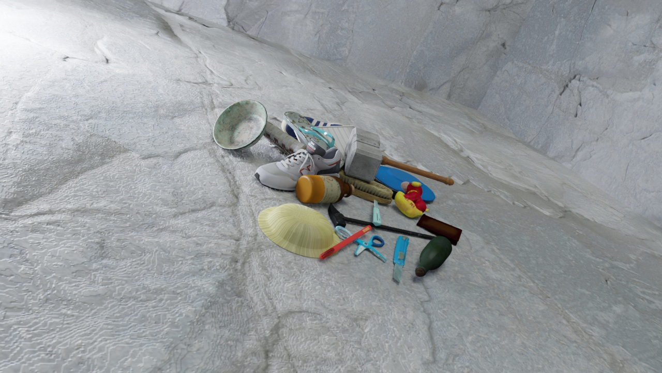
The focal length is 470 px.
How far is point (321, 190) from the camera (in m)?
1.13
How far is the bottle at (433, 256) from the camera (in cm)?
105.7
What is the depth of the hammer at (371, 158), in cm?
133.6
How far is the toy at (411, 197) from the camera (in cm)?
132.8
